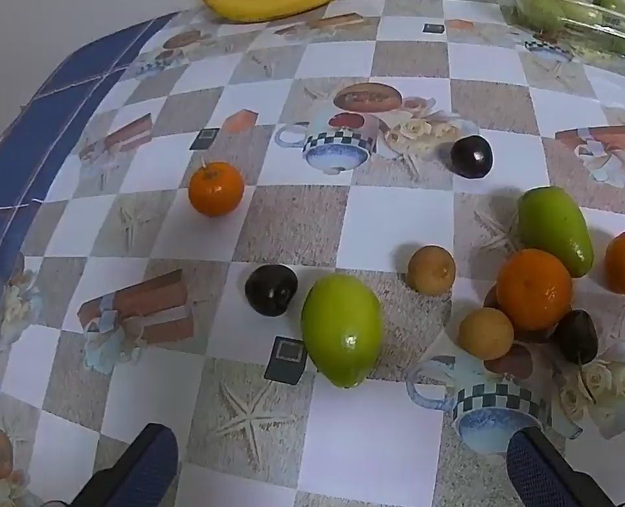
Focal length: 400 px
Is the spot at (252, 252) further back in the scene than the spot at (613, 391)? Yes.
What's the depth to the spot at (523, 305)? About 0.168 m.
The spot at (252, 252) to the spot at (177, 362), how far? About 0.081 m.
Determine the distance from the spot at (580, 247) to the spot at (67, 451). About 0.332 m.
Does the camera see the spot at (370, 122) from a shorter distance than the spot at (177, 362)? No.
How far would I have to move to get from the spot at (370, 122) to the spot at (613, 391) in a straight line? About 0.239 m.
